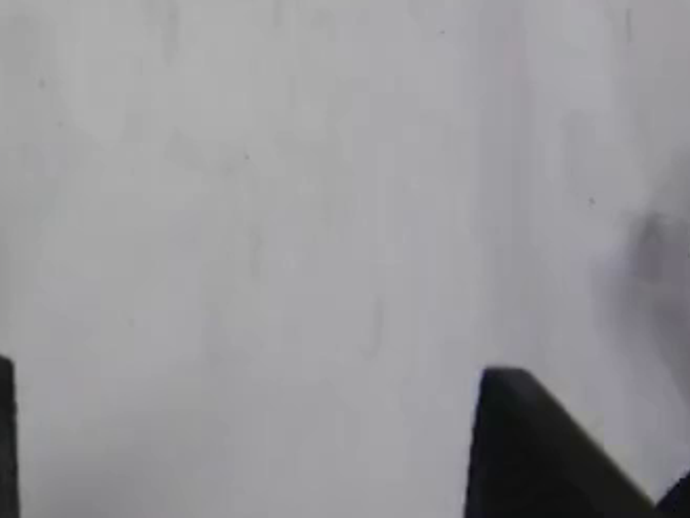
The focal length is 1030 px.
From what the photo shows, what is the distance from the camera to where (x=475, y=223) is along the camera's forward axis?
0.262 m

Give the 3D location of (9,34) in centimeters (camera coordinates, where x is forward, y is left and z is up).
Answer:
(15.5, 5.2, 3.5)

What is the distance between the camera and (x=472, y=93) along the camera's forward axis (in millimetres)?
269

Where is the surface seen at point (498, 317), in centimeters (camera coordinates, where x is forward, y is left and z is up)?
(26.5, -3.7, -1.4)

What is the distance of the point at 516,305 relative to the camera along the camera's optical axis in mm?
273

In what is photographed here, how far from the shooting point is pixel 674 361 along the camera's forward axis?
34.5 centimetres

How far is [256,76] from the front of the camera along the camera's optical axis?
0.660 feet

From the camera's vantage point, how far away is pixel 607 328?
12.31 inches

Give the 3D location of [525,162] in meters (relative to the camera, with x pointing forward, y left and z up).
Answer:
(0.289, -0.049, 0.027)

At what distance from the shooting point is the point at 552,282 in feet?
0.952

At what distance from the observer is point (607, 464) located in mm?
103

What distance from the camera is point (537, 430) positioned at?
10.6 centimetres
